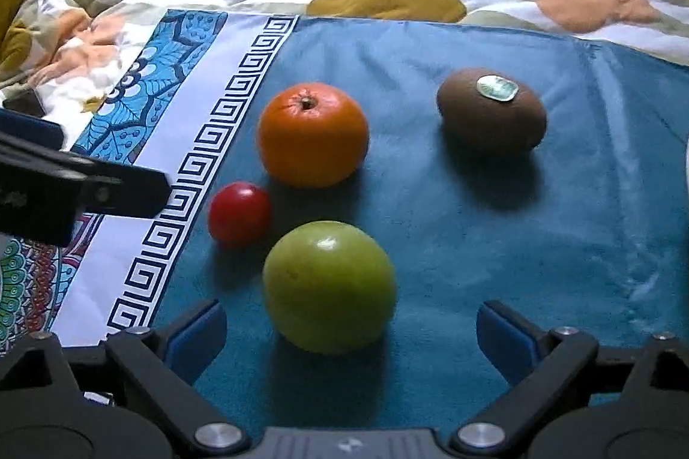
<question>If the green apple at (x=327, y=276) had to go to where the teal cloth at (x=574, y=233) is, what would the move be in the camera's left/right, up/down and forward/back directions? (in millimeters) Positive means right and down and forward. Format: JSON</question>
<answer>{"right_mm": 122, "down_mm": -10, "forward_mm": 47}</answer>
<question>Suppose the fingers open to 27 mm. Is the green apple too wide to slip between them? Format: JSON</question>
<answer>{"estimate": true}</answer>
